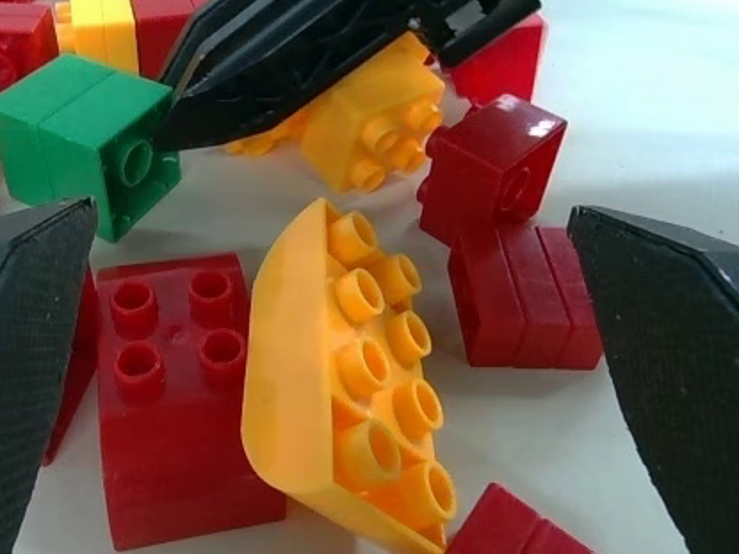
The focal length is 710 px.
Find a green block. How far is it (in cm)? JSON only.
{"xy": [100, 157], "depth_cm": 16.7}
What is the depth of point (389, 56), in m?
0.188
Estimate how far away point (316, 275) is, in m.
0.137
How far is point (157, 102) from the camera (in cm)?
17.8
